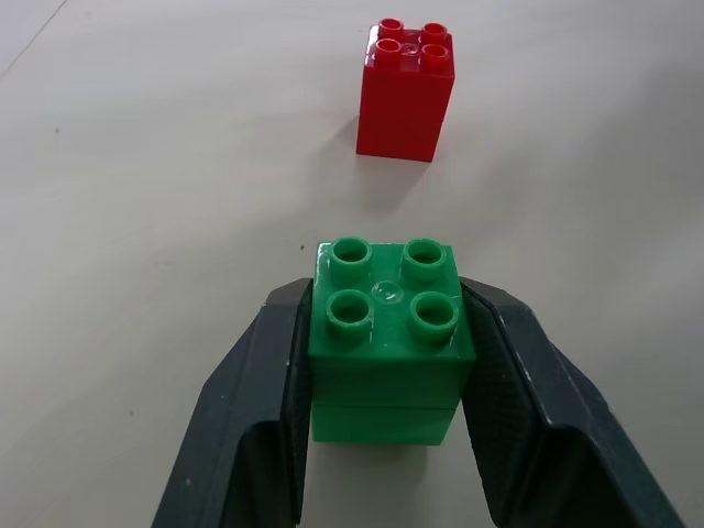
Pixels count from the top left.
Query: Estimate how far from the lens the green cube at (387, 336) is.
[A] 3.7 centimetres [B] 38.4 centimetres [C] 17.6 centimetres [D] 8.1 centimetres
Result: D
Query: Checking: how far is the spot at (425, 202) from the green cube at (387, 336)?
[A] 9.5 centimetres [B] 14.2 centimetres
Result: A
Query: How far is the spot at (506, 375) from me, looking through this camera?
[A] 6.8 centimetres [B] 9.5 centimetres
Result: A
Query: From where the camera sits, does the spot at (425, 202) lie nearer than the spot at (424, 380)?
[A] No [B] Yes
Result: A
